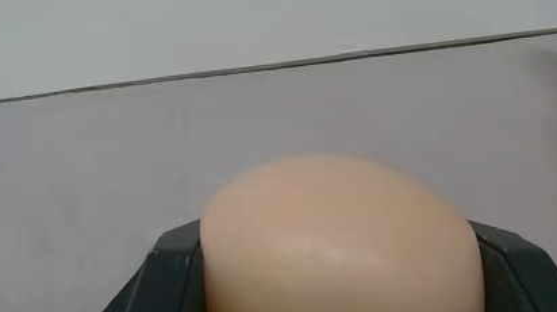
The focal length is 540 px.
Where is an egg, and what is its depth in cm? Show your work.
Location: (342, 272)
Edges: (206, 278), (483, 278)
Apparent span = 483 − 206 = 277 px
True span ≈ 4.2 cm
Depth = focal length × true span / apparent span = 540 × 4.2 / 277 = 8.2 cm
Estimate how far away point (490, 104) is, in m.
0.15
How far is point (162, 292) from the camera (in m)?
0.07
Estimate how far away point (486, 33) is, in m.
0.17
